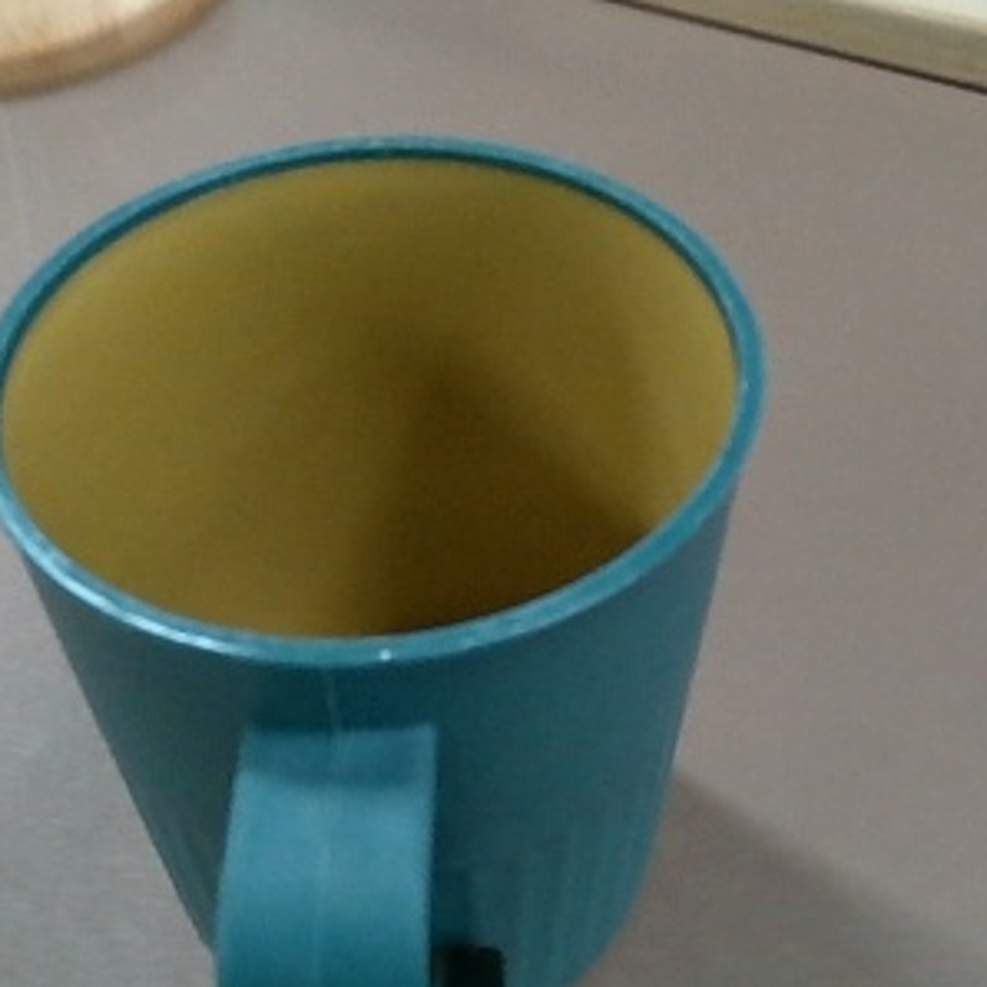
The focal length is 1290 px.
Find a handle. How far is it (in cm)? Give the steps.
Location: (332, 902)
Edge pixels: (216, 973), (432, 973)
Size in the image = 432 − 216 = 216 px
Real size ≈ 1.8 cm
Distance from the camera = focal length × real size / size in the image = 1290 × 1.8 / 216 = 10.8 cm
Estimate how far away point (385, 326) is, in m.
0.161
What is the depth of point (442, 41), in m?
0.379
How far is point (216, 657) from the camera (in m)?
0.109
